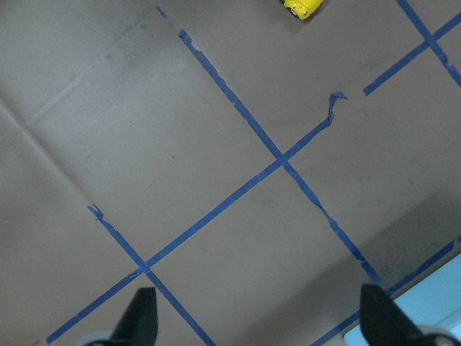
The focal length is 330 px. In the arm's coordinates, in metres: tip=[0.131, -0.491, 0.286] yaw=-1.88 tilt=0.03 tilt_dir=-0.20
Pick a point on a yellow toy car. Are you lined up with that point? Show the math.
Yellow toy car: pixel (301, 11)
Going straight down, the gripper lands at: (242, 202)
Gap right in the image ≈ 0.073 m
Gap up in the image ≈ 0.238 m
Image right, in the arm's axes = (cos(yaw), sin(yaw)) = (cos(-1.88), sin(-1.88)) = (-0.304, -0.953)
Image up, in the arm's axes = (-sin(yaw), cos(yaw)) = (0.953, -0.304)
Move = gap right × image right + gap up × image up = 0.073 × (-0.304, -0.953) + 0.238 × (0.953, -0.304) = (0.205, -0.142) m
New position = tip + move = (0.131, -0.491) + (0.205, -0.142) = (0.336, -0.633) m
Length of the move = √(0.205² + (-0.142)²) = 0.249 m
Lined up (within 0.02 m)? 0.249 ≥ 0.02, so no
